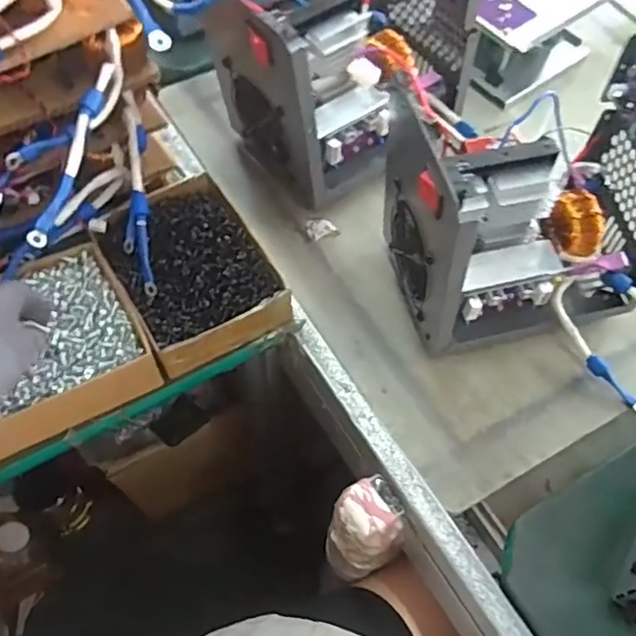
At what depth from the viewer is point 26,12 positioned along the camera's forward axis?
490 millimetres

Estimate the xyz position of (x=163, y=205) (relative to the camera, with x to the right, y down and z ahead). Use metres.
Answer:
(-0.150, -0.101, 0.623)

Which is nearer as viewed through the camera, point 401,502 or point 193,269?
point 401,502

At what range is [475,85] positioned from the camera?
757mm

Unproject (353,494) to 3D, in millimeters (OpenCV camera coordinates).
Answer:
(31, 157, 505)

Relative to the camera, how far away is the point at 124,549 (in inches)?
42.58

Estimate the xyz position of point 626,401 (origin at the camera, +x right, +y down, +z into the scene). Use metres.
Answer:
(0.284, 0.081, 0.541)

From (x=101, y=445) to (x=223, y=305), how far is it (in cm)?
43.6

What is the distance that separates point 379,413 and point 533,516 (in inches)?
6.23

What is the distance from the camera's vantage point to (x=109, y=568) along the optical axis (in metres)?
1.07

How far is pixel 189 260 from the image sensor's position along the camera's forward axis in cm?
59.4

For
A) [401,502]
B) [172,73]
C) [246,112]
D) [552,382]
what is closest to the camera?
[401,502]

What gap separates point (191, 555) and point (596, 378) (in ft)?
2.74

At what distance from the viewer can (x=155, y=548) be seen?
109.2cm

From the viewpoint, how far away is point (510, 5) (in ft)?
2.47

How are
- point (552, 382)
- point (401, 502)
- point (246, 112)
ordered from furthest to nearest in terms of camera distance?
point (246, 112), point (552, 382), point (401, 502)

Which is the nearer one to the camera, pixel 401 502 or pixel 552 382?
pixel 401 502

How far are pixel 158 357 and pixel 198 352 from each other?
35 mm

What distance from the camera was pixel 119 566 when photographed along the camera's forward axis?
3.522 feet

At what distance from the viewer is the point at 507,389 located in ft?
1.81

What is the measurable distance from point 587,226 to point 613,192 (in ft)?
0.16

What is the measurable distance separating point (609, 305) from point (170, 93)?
1.787 ft

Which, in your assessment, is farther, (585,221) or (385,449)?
(585,221)
